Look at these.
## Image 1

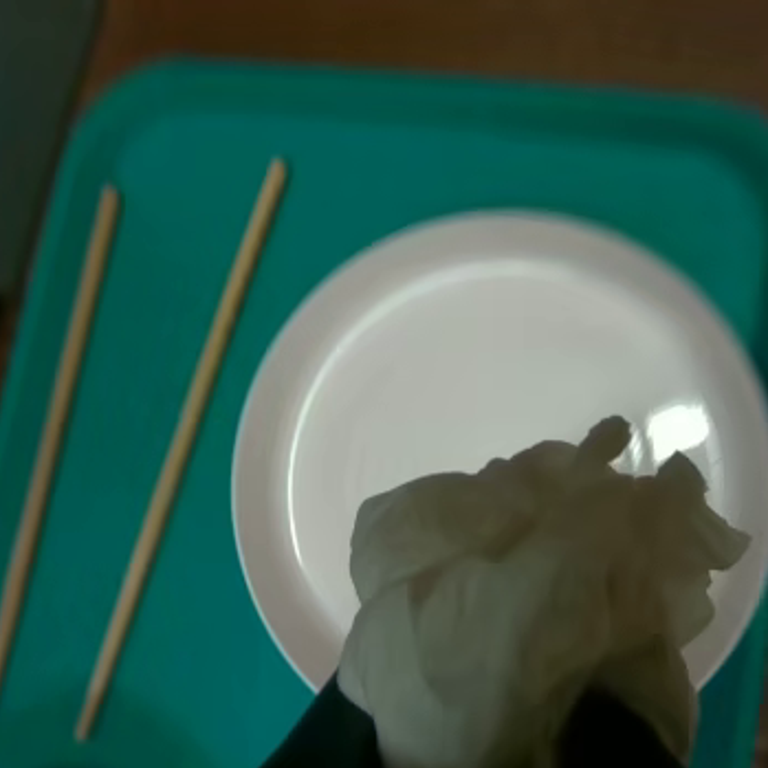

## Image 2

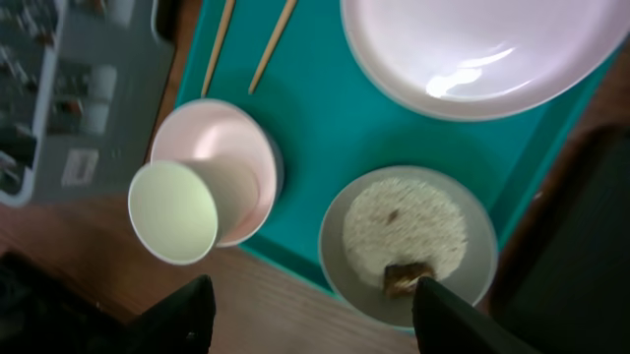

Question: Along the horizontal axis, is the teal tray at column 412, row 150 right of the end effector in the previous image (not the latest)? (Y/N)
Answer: N.

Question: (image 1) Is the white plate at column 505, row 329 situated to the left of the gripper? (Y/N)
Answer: N.

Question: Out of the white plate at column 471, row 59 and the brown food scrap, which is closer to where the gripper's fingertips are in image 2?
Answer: brown food scrap

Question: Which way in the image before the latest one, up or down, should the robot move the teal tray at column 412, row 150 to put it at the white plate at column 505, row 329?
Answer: down

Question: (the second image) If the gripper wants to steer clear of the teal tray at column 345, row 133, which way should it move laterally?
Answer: left

